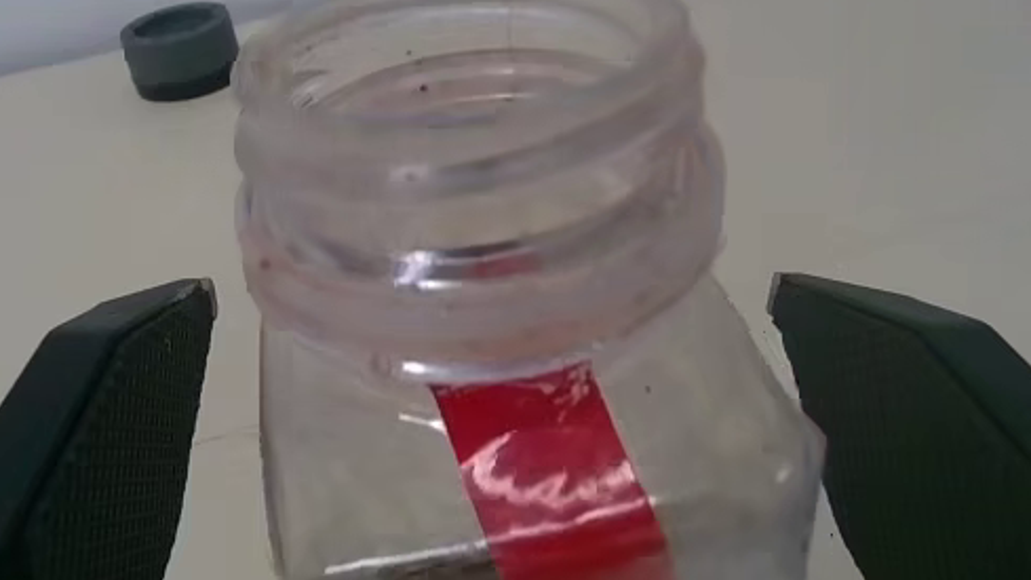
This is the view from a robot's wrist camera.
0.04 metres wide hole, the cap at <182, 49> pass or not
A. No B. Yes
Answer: A.
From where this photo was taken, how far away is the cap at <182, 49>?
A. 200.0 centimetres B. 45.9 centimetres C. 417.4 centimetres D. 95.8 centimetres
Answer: B.
